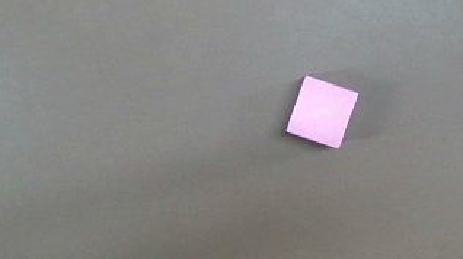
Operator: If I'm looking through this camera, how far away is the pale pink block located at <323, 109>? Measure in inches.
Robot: It's about 23.3 inches away.
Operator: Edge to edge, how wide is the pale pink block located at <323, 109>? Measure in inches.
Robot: 2.3 inches wide.
